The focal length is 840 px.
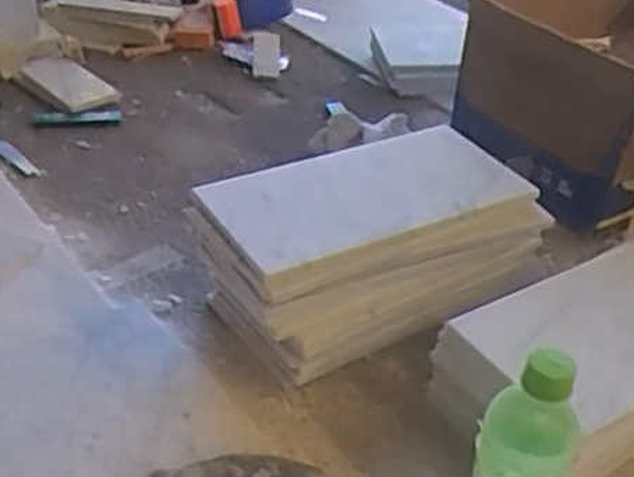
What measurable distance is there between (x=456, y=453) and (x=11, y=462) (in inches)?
14.34

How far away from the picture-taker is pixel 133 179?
3.403 ft

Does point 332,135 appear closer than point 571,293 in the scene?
No

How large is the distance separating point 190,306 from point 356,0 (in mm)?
831

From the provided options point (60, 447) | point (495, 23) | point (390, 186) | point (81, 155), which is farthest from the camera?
point (81, 155)

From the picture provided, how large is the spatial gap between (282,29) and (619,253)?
2.375ft

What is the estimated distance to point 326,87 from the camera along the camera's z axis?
1238 mm

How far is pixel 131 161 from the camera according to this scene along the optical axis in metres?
1.073

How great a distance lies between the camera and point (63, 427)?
2.295 feet

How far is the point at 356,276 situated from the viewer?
28.68 inches

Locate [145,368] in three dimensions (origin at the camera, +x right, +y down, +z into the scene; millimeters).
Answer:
(-155, 117, 749)

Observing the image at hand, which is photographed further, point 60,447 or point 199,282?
point 199,282

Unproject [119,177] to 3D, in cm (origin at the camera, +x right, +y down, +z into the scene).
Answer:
(-24.3, -7.4, 103.5)

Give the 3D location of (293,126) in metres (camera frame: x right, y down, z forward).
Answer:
(-0.031, -0.148, 1.120)

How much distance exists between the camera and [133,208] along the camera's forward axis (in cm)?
98.3

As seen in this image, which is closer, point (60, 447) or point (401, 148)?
point (60, 447)

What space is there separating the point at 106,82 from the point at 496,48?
0.578 m

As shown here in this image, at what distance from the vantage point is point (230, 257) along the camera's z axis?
73.7 cm

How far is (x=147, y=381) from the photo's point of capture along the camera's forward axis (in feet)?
2.416

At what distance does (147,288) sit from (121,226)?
0.412 ft

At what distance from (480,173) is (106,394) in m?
0.417

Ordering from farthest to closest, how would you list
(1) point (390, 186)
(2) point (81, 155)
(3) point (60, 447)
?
(2) point (81, 155) → (1) point (390, 186) → (3) point (60, 447)

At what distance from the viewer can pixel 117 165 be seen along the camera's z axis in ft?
3.475
